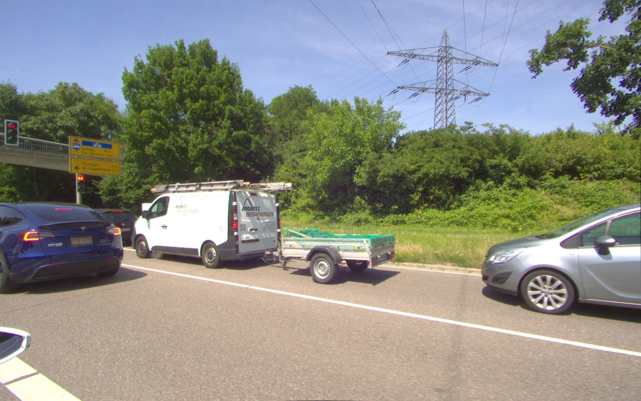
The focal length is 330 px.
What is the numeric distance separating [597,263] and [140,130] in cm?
2874

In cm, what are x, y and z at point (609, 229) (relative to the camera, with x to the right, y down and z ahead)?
(389, 29, 442)

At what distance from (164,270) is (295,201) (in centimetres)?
1752

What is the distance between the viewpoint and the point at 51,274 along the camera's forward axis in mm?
5757

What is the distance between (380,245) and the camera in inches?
259

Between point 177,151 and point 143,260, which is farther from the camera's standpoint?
point 177,151

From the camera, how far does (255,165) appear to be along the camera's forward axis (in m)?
27.5

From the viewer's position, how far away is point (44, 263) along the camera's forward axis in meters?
5.65

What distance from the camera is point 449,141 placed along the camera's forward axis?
1851 centimetres

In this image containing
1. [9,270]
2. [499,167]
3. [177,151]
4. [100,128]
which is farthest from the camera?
[100,128]

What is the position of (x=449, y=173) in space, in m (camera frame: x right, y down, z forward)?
(7.13, -1.74, 18.09)

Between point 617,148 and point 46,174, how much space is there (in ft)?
166

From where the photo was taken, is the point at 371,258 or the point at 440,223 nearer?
the point at 371,258

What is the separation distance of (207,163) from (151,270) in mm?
18294

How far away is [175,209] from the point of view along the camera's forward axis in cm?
907

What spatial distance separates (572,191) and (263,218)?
16.5 meters

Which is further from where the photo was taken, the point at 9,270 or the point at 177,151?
the point at 177,151

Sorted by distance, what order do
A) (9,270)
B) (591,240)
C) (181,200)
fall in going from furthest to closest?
(181,200) → (9,270) → (591,240)

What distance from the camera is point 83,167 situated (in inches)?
857

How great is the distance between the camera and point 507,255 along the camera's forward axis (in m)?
5.12

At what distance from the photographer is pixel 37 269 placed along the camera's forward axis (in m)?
5.60

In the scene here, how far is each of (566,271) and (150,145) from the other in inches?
1124

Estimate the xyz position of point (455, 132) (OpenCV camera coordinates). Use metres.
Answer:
(8.63, -4.55, 21.01)
